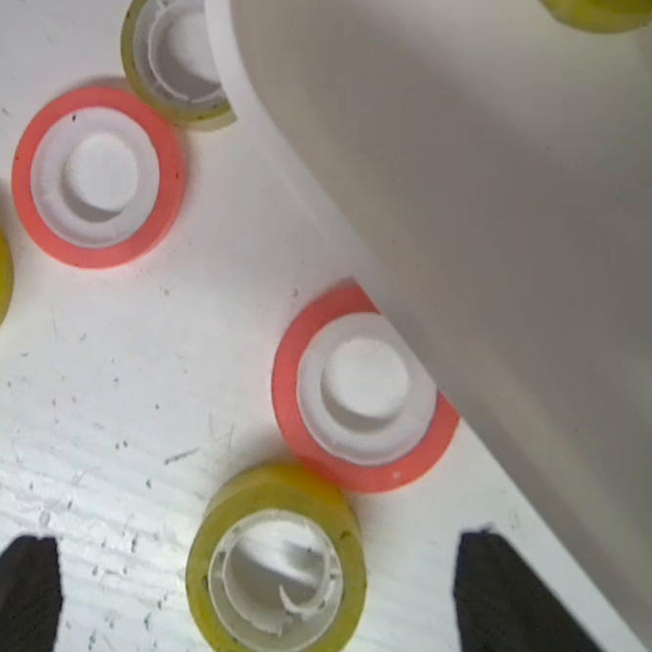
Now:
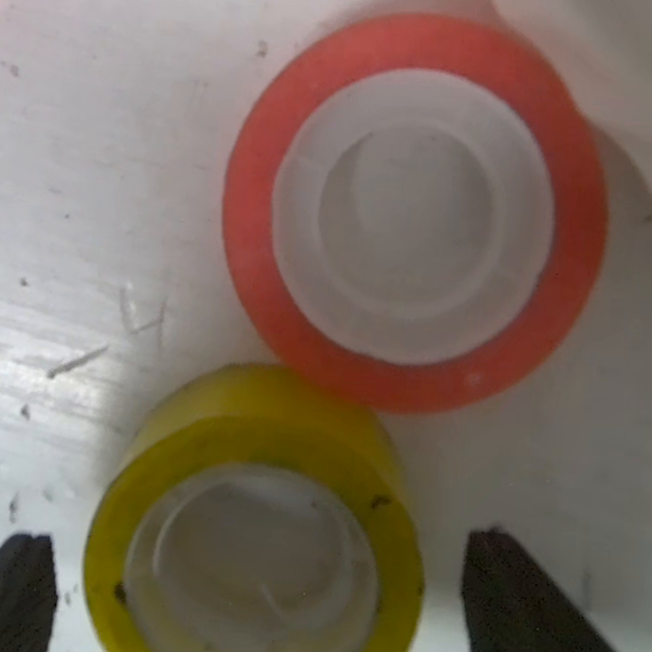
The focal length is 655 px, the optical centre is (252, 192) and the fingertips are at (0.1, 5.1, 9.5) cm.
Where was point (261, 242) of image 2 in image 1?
[290, 393]
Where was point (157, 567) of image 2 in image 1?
[224, 574]
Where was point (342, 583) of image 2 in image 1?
[323, 587]
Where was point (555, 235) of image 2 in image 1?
[437, 402]
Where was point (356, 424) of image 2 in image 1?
[334, 495]
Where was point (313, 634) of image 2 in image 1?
[306, 618]
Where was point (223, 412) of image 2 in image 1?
[265, 481]
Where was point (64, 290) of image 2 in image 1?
[179, 412]
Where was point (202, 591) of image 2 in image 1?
[248, 589]
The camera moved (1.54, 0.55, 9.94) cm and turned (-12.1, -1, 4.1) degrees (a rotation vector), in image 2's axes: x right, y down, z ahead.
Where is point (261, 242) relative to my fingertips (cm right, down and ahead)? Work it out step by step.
Match in image 1: (290, 393)
Lens distortion: small
Corrected for the turn = (290, 393) rotated by (12.1, 1, -4.1) degrees = (309, 246)
Shift in x = 309 - 261 = 48 px
Pixels from centre = 309 - 252 = 57 px
Depth = (focal length * move right - pixels from centre * move ahead) / shift = (655 * 1.54 - 57 * 9.94) / 48 = (1008.7 - 566.58) / 48 = 442.12 / 48 = 9.2 cm
Right of the camera = (x - centre x) * depth / focal length = (261 - 252) * 9.2 / 655 = 0.1 cm
Down from the camera = (y - centre y) * depth / focal length = (242 - 192) * 9.2 / 655 = 0.7 cm
Offset = (right, down, depth) - fingertips = (0.1, 0.7, 9.2) - (0.1, 5.1, 9.5) = (0.0, -4.4, -0.3) cm
Would closing now pinch that exact spot? no
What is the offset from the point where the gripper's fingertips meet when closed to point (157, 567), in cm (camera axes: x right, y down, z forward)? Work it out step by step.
Match in image 1: (224, 574)
Lens distortion: small, but non-square pixels can throw off triangulation
Depth by eye ~ 9.9 cm
Right of the camera ~ -1.4 cm
Down from the camera ~ 5.3 cm
Offset = (right, down, depth) - fingertips = (-1.4, 5.3, 9.9) - (0.1, 5.1, 9.5) = (-1.5, 0.2, 0.4) cm
Would closing now pinch that exact spot? yes
